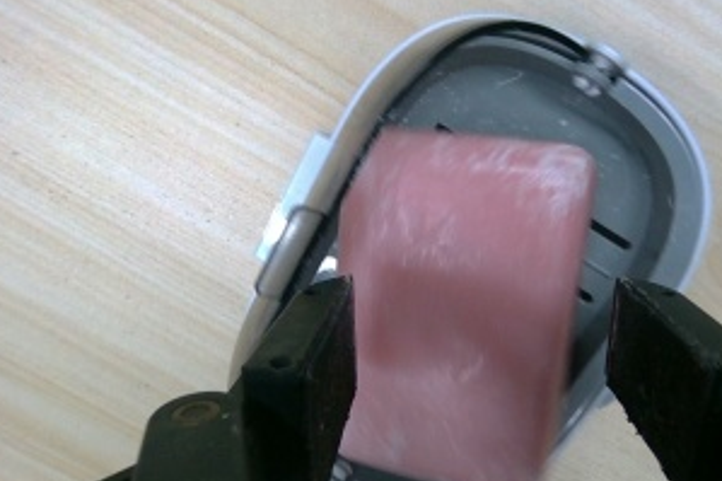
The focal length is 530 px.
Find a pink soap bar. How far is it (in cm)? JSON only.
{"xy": [467, 209], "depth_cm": 11.7}
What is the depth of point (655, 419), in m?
0.084
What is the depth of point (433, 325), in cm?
12.4
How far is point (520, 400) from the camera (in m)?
0.120
